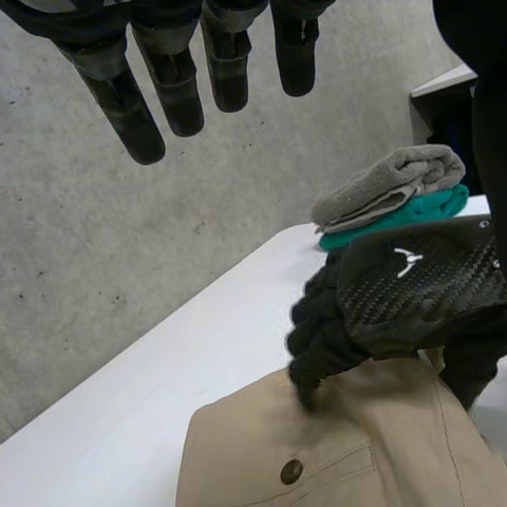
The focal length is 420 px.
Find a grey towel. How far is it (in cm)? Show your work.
Pixel: (426, 168)
Opposite edges: (312, 216), (455, 154)
Apparent span = √((455 − 312)² + (216 − 154)²) = 156 px
True span ≈ 24.8 cm
Depth = focal length × true span ÷ apparent span = 420 × 24.8 ÷ 156 = 66.8 cm
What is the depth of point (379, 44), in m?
1.485
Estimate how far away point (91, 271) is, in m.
0.637
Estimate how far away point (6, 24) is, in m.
0.567
